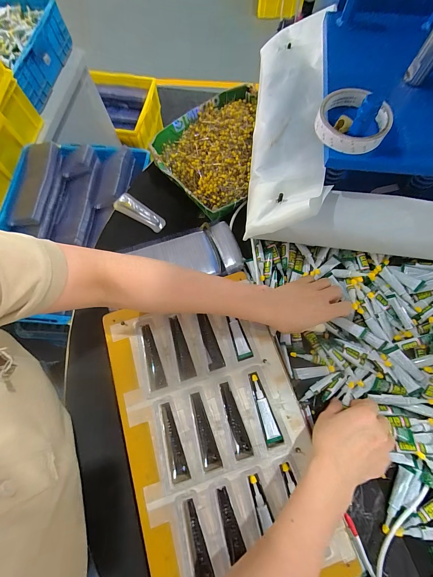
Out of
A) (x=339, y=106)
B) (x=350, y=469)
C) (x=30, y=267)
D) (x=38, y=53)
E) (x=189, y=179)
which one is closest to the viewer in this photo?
(x=30, y=267)

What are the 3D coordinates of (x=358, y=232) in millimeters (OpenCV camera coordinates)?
(222, -88, 403)

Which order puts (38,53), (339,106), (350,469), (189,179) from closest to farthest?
(350,469), (339,106), (189,179), (38,53)

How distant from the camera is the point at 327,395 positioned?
366mm

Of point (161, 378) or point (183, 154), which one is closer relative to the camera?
point (161, 378)

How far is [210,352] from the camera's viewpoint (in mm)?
368

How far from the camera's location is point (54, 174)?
72.4 cm

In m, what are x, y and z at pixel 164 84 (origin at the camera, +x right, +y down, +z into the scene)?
(-0.348, -1.360, 1.719)

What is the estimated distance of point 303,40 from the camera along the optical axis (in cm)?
48.2

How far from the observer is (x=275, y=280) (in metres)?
0.423

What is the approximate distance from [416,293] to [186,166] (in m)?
0.440

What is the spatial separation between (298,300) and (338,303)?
6.5 centimetres

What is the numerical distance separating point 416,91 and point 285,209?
10.46 inches

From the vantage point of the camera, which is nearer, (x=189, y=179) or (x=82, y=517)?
(x=82, y=517)

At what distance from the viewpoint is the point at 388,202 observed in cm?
37.7

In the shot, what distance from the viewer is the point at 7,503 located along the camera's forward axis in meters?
0.170

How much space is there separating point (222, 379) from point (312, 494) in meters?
0.153

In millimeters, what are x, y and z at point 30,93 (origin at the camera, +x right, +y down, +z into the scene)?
(-571, -598, 791)

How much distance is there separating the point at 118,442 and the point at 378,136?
20.59 inches

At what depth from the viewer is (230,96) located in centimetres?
51.8

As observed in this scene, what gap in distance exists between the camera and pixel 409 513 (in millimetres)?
326

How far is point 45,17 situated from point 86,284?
3.473 feet

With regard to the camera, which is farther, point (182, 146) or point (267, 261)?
point (182, 146)
